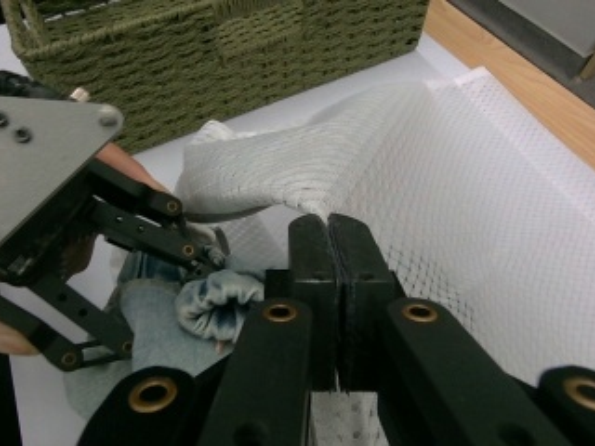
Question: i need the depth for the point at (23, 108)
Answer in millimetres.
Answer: About 114 millimetres.

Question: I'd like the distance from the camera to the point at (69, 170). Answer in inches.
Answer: It's roughly 4.7 inches from the lens.

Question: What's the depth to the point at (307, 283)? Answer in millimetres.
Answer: 79 millimetres from the camera.

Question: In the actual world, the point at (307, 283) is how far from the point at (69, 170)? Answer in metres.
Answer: About 0.086 metres apart.

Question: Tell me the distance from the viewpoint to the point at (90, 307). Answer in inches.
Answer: It's 6.5 inches away.

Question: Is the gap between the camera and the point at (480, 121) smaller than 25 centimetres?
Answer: No

